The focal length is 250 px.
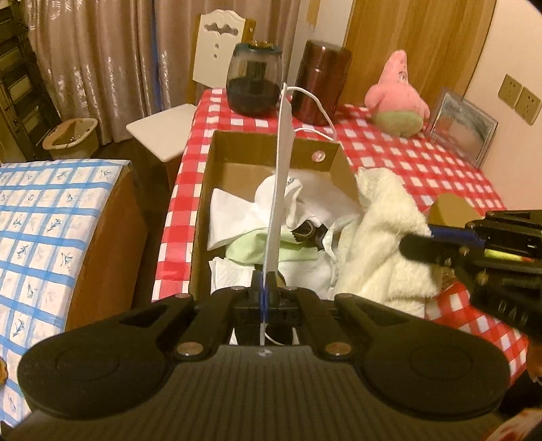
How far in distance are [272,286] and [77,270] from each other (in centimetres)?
65.6

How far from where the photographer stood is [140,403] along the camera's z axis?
0.035m

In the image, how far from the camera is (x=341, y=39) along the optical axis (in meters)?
0.555

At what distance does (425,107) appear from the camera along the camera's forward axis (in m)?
0.568

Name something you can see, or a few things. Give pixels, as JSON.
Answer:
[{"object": "cardboard box", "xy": [271, 149]}]

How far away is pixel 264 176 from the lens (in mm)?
414

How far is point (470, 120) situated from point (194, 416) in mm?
855

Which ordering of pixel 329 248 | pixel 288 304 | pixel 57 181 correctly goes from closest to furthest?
pixel 288 304, pixel 329 248, pixel 57 181

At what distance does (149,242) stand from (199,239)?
1020mm

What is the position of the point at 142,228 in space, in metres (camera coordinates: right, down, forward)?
(-0.548, 0.064, 1.045)

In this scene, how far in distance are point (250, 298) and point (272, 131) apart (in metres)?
0.458

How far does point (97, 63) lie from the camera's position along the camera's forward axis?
1.146 metres

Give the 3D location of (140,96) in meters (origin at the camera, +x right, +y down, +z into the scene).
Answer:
(-0.790, -0.752, 1.348)

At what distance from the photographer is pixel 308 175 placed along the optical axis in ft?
1.369

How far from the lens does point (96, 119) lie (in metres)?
1.409

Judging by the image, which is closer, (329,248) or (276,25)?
(329,248)

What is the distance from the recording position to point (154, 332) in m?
0.063

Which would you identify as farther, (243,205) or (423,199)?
(423,199)
